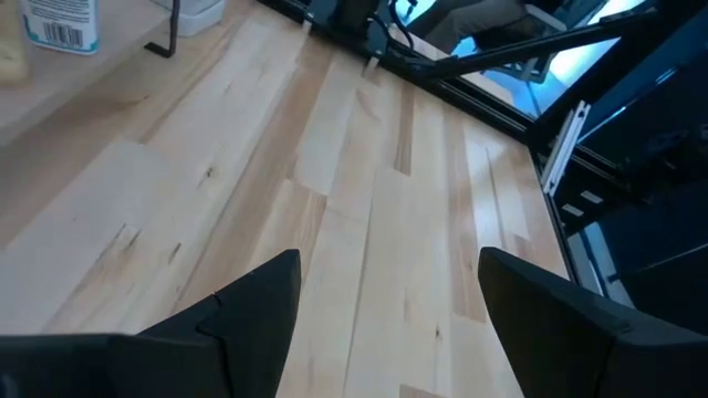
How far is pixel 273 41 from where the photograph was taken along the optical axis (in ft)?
1.493

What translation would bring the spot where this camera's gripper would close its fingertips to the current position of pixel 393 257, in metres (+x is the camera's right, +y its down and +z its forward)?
(0.023, 0.031, 0.221)

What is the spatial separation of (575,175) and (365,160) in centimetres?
45.1

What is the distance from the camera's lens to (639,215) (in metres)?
2.136

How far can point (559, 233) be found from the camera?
1.609ft

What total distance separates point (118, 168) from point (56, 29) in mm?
94

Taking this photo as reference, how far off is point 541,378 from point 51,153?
0.313 meters

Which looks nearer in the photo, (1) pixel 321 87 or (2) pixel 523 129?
(1) pixel 321 87

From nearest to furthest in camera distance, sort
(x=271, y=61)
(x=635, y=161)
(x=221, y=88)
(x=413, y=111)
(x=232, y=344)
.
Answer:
(x=232, y=344) → (x=221, y=88) → (x=271, y=61) → (x=413, y=111) → (x=635, y=161)

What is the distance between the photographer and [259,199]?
0.993ft

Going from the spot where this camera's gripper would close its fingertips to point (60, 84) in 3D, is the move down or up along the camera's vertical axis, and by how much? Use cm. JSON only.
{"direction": "up", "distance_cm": 9.5}

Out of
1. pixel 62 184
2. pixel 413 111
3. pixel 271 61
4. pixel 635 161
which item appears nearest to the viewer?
pixel 62 184

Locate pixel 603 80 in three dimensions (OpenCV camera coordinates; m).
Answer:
(0.360, -0.179, 0.519)

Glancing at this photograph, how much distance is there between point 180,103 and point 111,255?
0.160 m

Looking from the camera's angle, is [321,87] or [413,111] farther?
[413,111]

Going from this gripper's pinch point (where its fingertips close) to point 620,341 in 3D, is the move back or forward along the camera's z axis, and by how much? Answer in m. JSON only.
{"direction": "back", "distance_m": 0.053}

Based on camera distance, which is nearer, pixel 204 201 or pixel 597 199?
pixel 204 201

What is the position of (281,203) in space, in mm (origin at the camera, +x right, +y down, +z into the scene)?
(-66, 1, 310)

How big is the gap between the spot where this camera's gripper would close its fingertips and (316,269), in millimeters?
186

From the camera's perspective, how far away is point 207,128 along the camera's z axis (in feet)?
1.060

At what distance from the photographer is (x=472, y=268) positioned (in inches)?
14.56

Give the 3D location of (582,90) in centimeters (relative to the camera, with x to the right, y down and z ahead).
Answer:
(34.1, -17.1, 53.8)

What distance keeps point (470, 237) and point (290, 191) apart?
0.682ft

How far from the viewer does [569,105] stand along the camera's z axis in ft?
1.823

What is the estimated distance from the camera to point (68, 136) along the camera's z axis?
0.259 meters

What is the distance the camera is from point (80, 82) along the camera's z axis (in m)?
0.242

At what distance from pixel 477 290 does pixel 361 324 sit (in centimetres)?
14.0
